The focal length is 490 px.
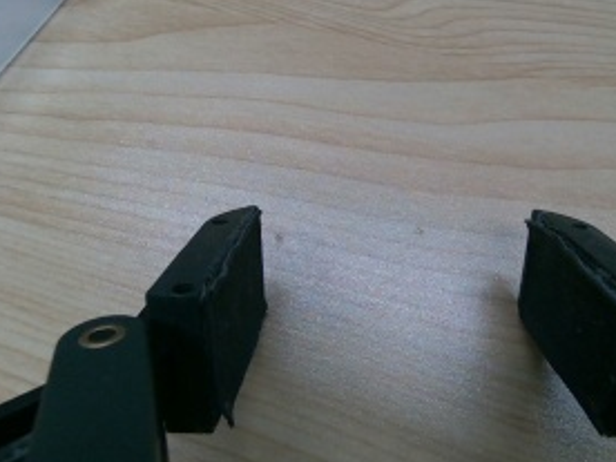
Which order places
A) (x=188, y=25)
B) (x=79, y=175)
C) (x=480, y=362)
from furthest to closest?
(x=188, y=25), (x=79, y=175), (x=480, y=362)

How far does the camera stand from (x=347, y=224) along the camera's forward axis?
118mm

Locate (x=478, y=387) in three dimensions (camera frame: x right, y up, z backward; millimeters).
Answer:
(36, -32, -98)

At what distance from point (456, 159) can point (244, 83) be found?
0.212ft

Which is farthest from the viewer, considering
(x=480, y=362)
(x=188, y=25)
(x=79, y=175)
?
(x=188, y=25)

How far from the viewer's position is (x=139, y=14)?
160mm

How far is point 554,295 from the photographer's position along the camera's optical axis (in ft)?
0.256

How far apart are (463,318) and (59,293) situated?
91 mm

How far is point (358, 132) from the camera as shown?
131 millimetres

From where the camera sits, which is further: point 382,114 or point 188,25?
point 188,25

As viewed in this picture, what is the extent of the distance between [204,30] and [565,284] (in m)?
0.130

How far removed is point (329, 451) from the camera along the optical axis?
0.095 metres

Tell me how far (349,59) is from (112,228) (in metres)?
0.082

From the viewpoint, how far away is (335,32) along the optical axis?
0.151 metres

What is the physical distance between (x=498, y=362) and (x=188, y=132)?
0.098 m

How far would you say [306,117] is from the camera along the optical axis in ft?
0.444

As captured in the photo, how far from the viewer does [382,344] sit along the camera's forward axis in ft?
0.341

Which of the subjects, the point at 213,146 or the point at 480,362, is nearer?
the point at 480,362

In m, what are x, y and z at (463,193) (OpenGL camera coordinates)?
(0.040, 0.010, -0.120)

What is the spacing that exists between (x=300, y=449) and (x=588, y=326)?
5.8 centimetres

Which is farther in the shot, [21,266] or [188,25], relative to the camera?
[188,25]

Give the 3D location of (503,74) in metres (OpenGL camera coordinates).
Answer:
(0.058, 0.046, -0.138)

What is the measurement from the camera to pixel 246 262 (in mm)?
86
